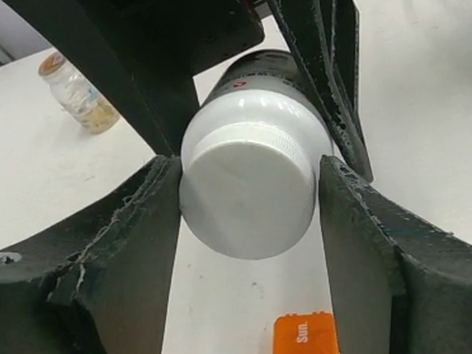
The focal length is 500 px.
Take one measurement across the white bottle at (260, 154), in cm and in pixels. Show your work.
Physical size ≈ 4.1 cm
Opposite edges: (185, 133), (317, 171)
Apparent size = √((317 − 185)² + (171 − 133)²) = 137 px
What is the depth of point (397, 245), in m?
0.08
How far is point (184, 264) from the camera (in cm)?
40.7
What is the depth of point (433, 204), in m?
0.35
